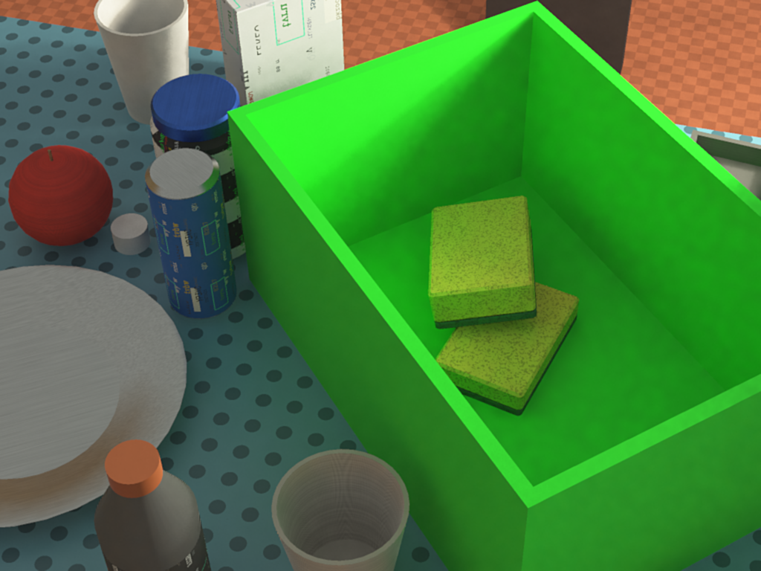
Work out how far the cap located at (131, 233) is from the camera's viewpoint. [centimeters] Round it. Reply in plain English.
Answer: Close to 107 cm.
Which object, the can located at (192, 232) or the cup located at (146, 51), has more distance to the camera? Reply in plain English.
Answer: My answer is the cup.
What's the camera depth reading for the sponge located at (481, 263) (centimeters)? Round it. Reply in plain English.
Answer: Roughly 98 cm.
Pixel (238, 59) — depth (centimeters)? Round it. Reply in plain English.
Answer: The depth is 104 cm.
